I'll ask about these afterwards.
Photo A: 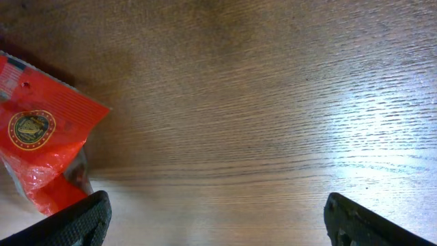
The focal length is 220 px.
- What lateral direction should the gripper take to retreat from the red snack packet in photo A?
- Right
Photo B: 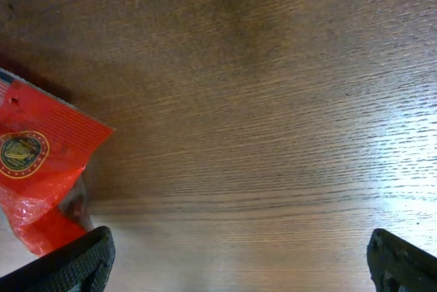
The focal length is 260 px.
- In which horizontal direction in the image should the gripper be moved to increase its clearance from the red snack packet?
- Right
